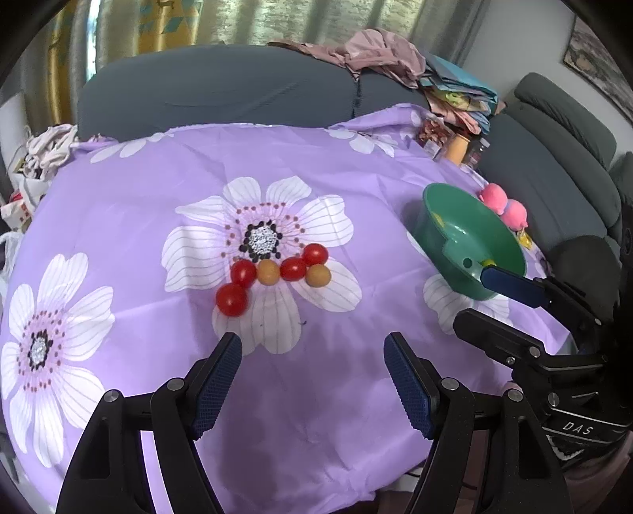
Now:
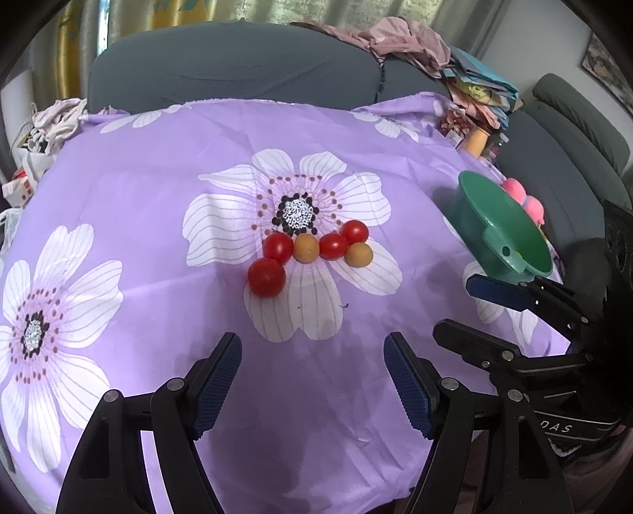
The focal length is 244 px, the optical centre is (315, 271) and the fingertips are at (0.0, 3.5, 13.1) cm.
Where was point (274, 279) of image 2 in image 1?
[239, 302]
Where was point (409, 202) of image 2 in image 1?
[373, 220]
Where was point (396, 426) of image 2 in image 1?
[347, 429]
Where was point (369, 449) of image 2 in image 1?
[317, 450]
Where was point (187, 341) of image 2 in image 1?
[166, 356]
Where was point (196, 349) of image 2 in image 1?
[174, 364]
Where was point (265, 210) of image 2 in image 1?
[233, 238]
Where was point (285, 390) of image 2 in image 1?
[247, 397]
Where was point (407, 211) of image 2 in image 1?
[371, 229]
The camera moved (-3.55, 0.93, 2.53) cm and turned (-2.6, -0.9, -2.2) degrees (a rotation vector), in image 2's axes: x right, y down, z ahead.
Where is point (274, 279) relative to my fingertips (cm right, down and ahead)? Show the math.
Match in image 1: (239, 302)
Lens distortion: too large to triangulate
Estimated depth ≈ 18.6 cm
Right of the camera = (x - centre x) · depth / focal length = (274 - 315) · 18.6 / 244 = -3.1 cm
Down from the camera = (y - centre y) · depth / focal length = (279 - 271) · 18.6 / 244 = 0.6 cm
Offset = (right, down, depth) - fingertips = (-3.1, 0.6, 18.6) - (0.0, 3.5, 13.1) = (-3.1, -2.9, 5.5) cm
If I closed now, would that point be between the fingertips? no
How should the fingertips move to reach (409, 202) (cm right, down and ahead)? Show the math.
Match in image 1: (373, 220)
Lens distortion: too large to triangulate
Estimated depth ≈ 28.9 cm
Right of the camera ≈ 12.1 cm
Down from the camera ≈ -8.9 cm
Offset = (right, down, depth) - fingertips = (12.1, -8.9, 28.9) - (0.0, 3.5, 13.1) = (12.1, -12.4, 15.8) cm
If I closed now, would that point be between the fingertips? no
